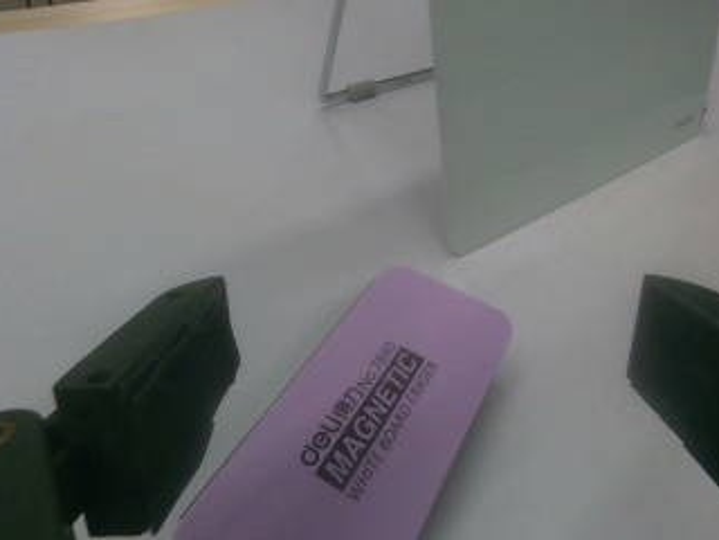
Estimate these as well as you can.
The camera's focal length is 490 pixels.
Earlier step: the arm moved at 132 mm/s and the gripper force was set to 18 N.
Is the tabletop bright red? No, it's white.
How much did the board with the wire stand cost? I can't tell its price from the photo.
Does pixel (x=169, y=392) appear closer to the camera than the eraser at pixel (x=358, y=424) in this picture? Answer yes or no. Yes.
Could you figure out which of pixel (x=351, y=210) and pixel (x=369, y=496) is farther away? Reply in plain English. Between pixel (x=351, y=210) and pixel (x=369, y=496), the more distant from the lens is pixel (x=351, y=210).
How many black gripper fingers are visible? Two.
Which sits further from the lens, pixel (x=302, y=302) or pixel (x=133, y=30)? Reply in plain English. Ranking pixel (x=133, y=30) and pixel (x=302, y=302) by depth, the farther comes out as pixel (x=133, y=30).
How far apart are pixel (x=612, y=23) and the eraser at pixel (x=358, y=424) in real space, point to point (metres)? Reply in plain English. From pixel (x=612, y=23) to the eraser at pixel (x=358, y=424) it is 0.21 m.
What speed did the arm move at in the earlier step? The arm moved at 132 mm/s.
